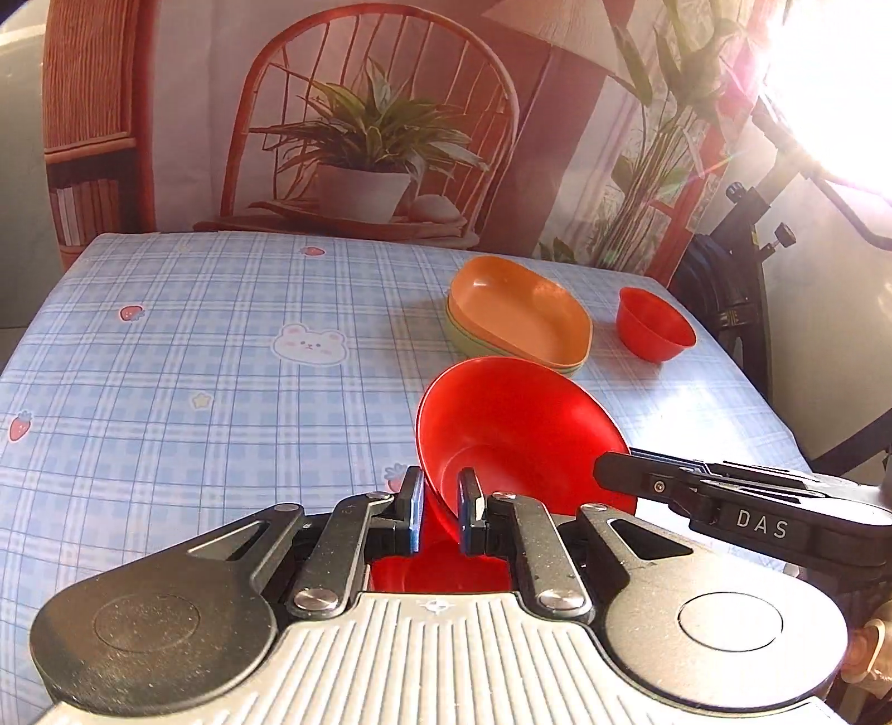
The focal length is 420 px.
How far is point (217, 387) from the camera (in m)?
0.291
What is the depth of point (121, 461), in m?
0.222
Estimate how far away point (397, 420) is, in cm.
31.6
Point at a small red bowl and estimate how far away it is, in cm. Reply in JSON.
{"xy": [651, 338], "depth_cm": 42.8}
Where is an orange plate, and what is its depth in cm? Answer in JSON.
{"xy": [503, 303], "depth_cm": 43.4}
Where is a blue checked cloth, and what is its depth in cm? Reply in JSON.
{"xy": [159, 409], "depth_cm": 26.2}
